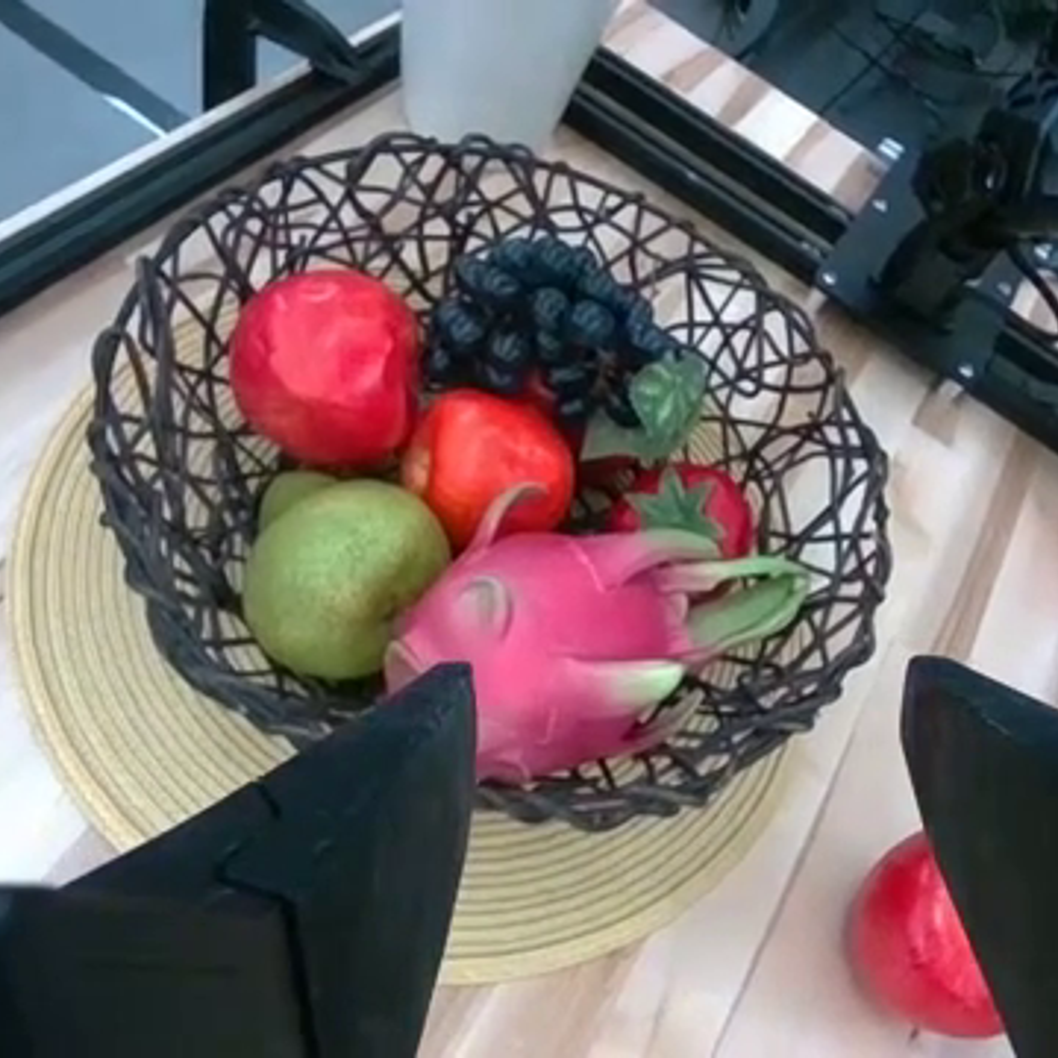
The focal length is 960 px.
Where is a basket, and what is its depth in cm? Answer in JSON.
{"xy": [401, 204], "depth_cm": 44.5}
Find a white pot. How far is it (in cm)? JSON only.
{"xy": [498, 54], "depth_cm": 52.2}
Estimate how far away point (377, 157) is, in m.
0.418
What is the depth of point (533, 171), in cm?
45.0
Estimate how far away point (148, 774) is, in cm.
36.4
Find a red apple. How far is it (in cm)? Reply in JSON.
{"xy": [321, 348], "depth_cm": 37.1}
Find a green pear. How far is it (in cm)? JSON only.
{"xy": [348, 556], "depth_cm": 34.6}
